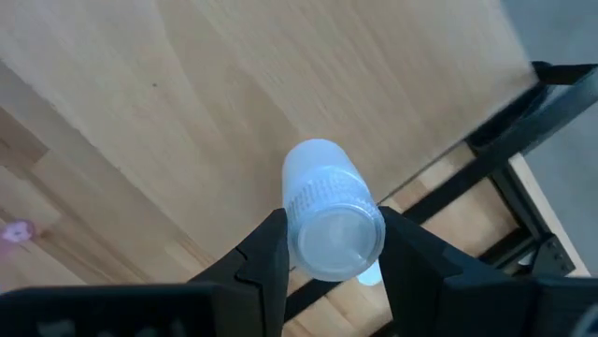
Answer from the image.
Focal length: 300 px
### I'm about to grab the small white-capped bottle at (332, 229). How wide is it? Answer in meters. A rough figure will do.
0.03

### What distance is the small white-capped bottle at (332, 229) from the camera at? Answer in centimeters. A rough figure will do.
9

